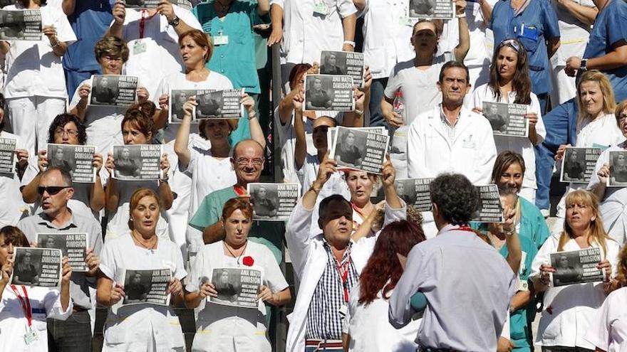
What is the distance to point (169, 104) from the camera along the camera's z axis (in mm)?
12008

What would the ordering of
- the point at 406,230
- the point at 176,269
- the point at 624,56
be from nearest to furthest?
the point at 406,230 → the point at 176,269 → the point at 624,56

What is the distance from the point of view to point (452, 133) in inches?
455

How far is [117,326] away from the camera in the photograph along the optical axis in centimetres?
1048

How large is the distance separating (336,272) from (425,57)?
358 centimetres

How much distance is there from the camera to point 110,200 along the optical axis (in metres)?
11.7

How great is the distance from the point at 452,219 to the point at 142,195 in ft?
10.5

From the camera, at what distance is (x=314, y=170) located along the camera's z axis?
12094 mm

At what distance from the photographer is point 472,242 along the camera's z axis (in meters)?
8.29

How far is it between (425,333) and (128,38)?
6.10 m

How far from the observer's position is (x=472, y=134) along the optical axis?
11539 mm

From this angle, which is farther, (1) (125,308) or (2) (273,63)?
(2) (273,63)

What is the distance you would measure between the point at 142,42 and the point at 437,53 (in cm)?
267

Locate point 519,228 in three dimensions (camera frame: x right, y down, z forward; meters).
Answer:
(1.55, 0.40, 11.05)

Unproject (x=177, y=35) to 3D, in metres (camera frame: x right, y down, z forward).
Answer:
(-1.25, -1.28, 13.38)

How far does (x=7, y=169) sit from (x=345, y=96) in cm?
279

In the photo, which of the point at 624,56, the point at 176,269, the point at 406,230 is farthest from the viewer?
the point at 624,56

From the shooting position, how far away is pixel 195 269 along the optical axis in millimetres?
10570

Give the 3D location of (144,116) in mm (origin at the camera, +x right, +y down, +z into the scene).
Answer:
(-1377, -487, 11930)

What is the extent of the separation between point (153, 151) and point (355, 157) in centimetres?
182

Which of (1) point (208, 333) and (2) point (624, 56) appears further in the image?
(2) point (624, 56)

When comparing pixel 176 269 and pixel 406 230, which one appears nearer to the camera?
pixel 406 230

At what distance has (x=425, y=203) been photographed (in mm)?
10844
